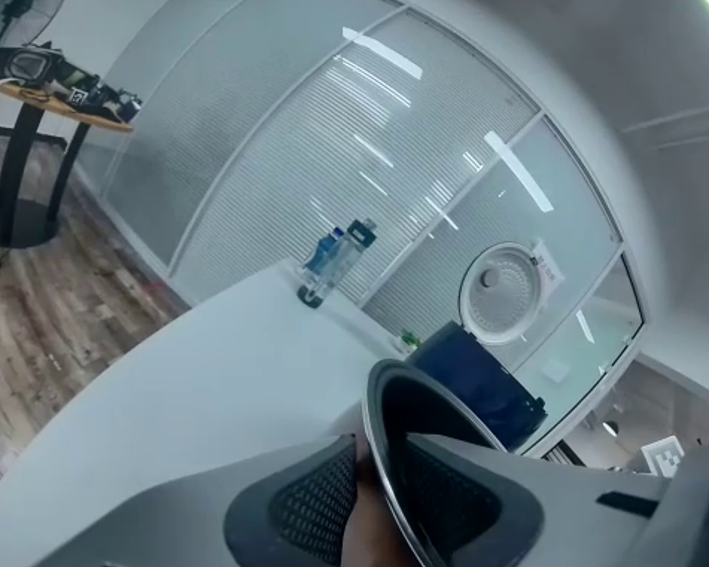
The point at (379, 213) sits 1183 mm from the camera.
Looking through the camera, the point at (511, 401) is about 258 mm away.
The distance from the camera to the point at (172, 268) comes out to 1299 mm.
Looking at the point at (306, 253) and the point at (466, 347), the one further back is the point at (306, 253).
